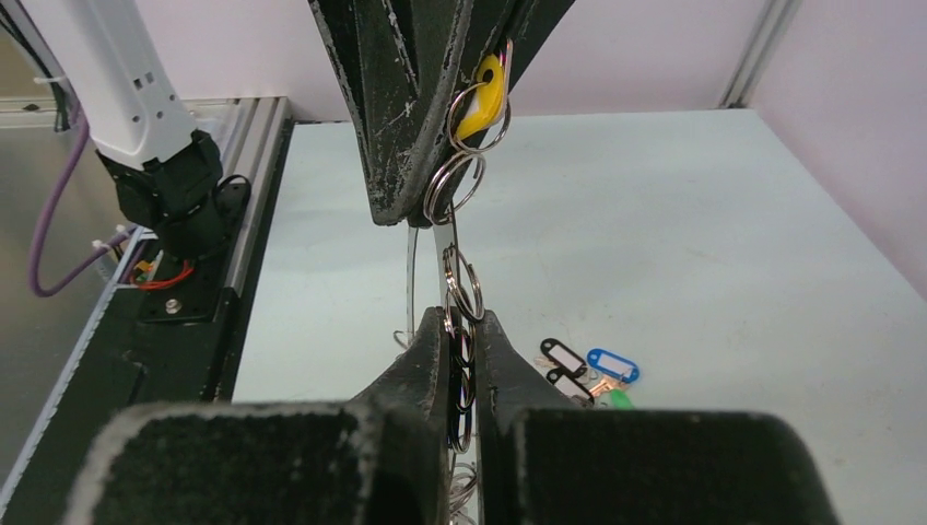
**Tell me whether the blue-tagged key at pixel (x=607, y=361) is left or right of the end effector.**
Pretty sure it's right.

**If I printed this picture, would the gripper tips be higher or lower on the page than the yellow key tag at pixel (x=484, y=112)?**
The gripper tips are lower in the picture.

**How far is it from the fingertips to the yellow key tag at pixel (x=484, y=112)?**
Looks like 65mm.

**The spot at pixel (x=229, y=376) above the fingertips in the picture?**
No.

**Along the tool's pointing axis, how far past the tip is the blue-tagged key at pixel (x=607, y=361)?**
That'd be 127mm.

